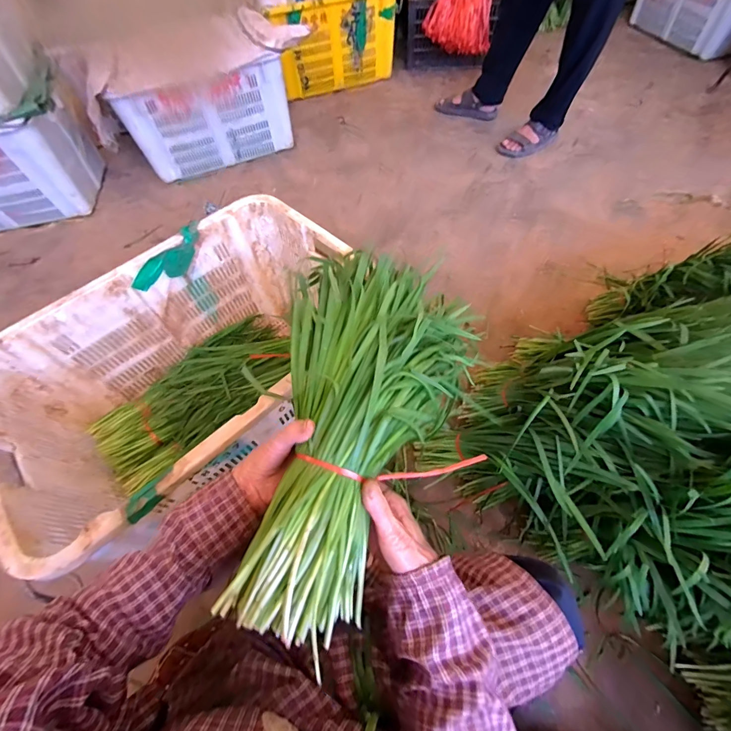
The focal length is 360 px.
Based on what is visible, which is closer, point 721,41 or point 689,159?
point 689,159

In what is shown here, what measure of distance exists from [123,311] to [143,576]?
0.602 m

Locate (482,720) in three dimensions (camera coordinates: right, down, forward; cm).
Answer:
(9.3, 28.0, 28.1)

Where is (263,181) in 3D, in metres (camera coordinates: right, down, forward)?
(-0.410, -0.741, 1.429)

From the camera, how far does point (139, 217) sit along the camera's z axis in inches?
54.35

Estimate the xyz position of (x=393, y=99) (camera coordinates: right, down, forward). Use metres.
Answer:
(0.136, -1.291, 1.724)

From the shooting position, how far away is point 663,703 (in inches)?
23.34

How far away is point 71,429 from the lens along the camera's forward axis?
763mm

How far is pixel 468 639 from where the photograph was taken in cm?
30.6

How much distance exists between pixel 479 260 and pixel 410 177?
495 mm

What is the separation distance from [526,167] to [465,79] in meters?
0.730

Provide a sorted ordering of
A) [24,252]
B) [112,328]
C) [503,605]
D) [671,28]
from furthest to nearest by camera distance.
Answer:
[671,28], [24,252], [112,328], [503,605]

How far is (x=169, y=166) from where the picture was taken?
1.399 metres

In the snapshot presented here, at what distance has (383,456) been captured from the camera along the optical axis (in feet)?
1.122

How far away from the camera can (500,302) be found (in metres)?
1.055

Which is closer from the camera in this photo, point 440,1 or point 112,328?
point 112,328

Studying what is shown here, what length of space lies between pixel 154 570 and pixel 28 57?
1.759 meters

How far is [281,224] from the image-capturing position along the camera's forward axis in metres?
0.812

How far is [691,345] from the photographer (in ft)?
1.653

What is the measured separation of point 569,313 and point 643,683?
31.61 inches

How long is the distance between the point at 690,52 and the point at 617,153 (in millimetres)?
885

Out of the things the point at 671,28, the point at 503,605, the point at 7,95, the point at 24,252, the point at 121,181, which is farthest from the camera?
the point at 671,28

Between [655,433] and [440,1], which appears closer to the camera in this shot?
[655,433]
